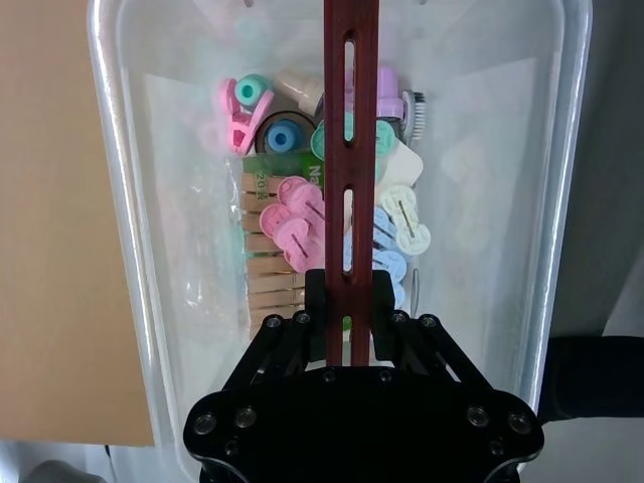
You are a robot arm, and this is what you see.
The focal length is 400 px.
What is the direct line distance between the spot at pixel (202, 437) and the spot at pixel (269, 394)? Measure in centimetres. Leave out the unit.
2.1

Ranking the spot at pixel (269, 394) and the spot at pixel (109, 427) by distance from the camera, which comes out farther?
spot at pixel (109, 427)

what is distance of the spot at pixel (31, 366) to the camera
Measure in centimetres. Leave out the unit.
43.2

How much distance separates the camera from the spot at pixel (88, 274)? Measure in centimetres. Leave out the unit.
39.7

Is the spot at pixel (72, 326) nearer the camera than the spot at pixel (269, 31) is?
no

